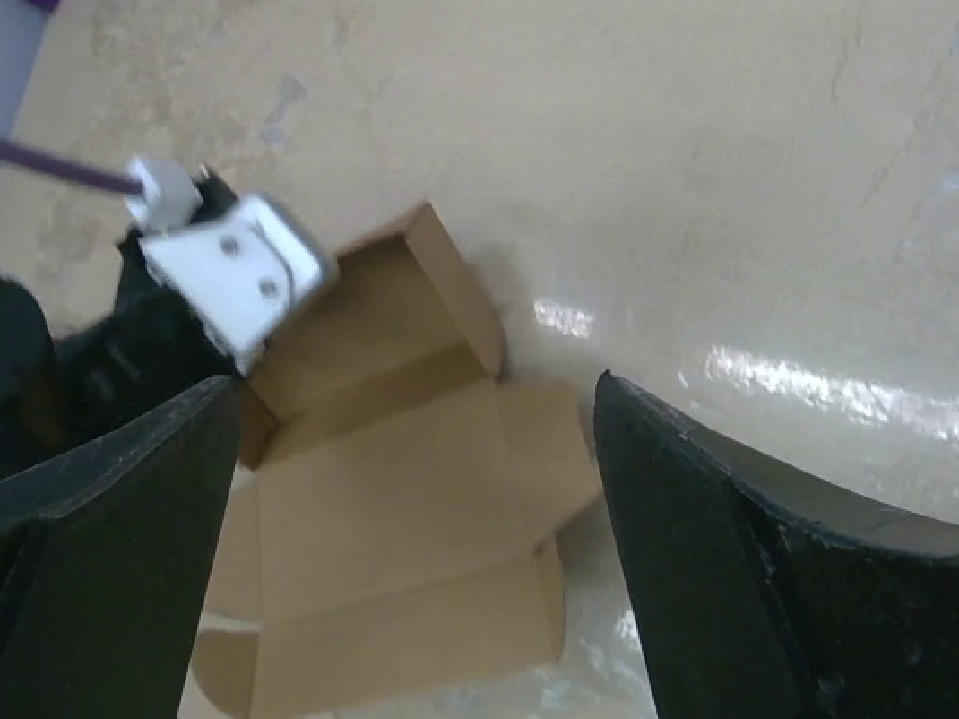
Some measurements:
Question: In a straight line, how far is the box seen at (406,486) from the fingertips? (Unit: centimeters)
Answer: Looks like 25.4 centimeters.

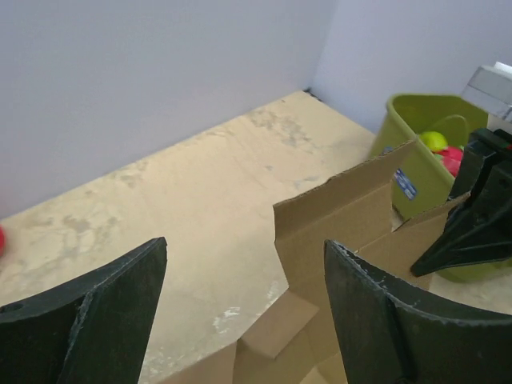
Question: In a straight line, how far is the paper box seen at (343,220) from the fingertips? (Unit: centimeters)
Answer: Looks like 8.4 centimeters.

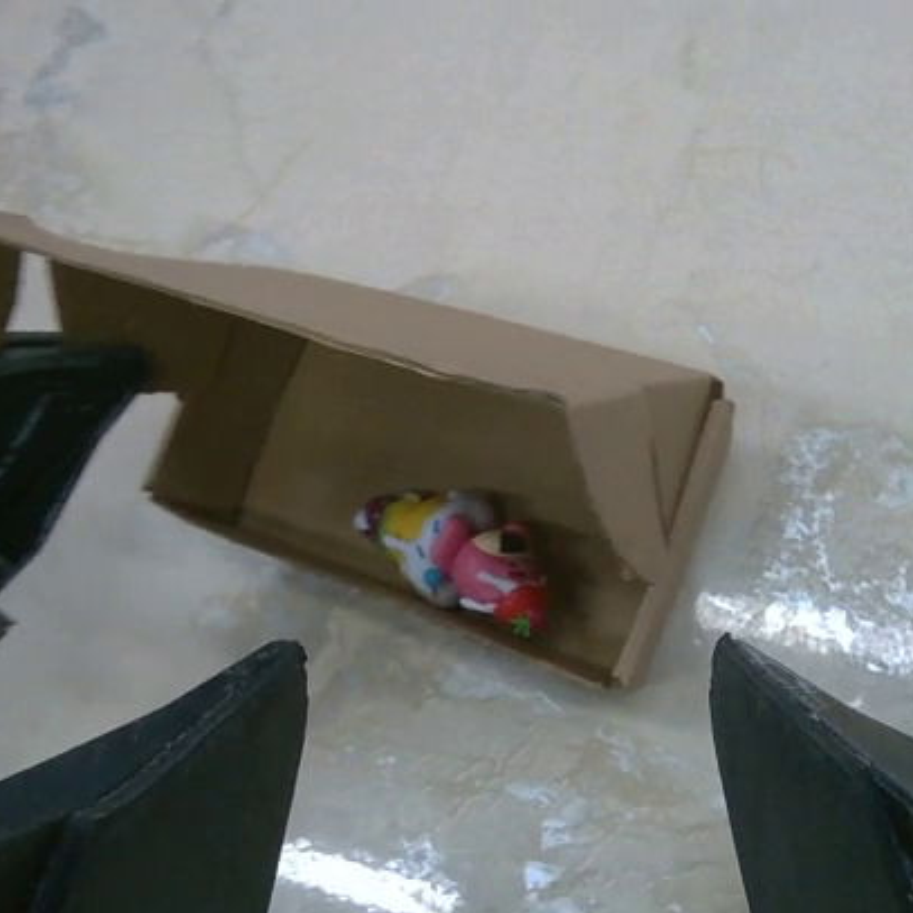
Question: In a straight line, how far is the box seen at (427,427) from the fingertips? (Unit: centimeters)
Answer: Looks like 20.4 centimeters.

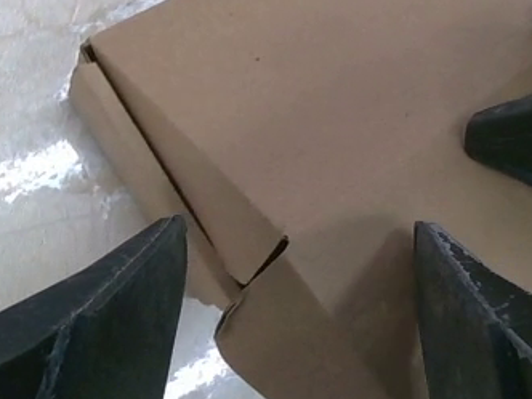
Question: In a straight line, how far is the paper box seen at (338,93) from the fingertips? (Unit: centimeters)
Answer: Looks like 4.6 centimeters.

